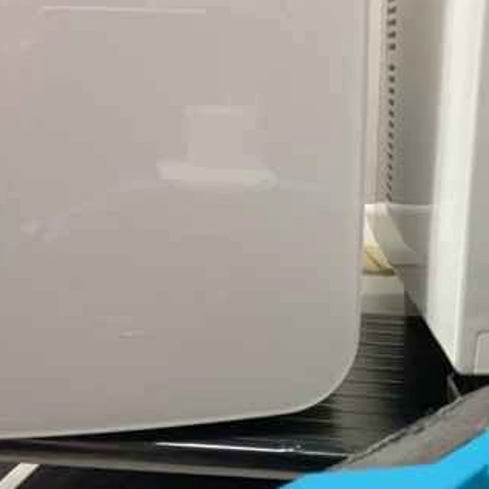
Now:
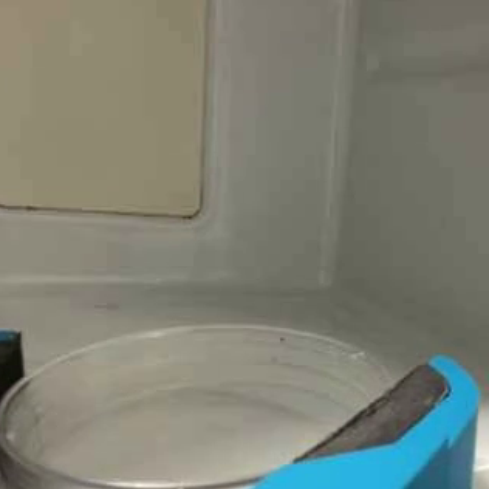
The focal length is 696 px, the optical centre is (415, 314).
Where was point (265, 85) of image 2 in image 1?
out of view
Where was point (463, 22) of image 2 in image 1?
out of view
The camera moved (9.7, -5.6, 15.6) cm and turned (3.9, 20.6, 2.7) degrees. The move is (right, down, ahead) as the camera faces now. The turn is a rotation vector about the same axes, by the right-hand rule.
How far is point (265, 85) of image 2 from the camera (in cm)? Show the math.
Match in image 1: out of view, so can't triangulate
Depth by eye ~ 35.7 cm
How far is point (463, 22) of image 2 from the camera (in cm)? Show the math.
Match in image 1: out of view, so can't triangulate
Depth by eye ~ 30.5 cm
